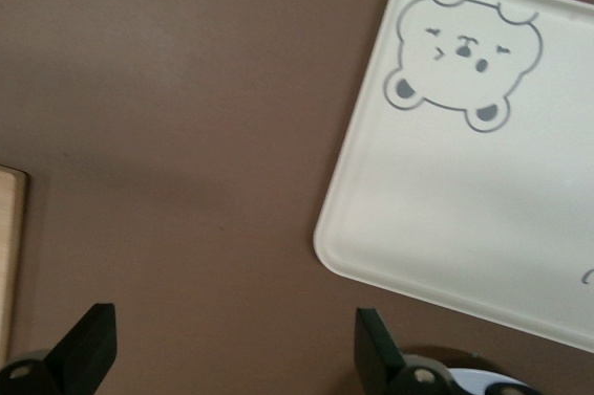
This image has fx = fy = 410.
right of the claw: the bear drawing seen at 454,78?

yes

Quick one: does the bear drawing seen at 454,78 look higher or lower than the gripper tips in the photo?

higher

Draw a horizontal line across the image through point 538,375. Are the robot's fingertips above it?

yes

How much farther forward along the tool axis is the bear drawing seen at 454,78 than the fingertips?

approximately 18.1 centimeters

